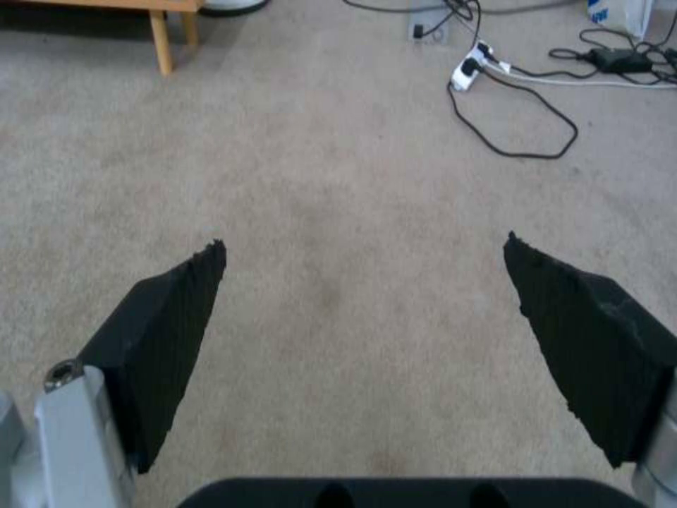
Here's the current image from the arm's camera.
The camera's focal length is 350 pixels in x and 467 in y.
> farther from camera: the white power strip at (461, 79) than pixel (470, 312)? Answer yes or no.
Yes.
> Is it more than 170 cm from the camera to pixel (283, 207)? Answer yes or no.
No.
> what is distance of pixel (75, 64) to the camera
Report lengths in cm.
105.6
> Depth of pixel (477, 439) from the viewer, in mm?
466
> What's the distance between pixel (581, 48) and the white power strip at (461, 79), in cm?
56.2
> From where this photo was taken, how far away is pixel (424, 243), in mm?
666
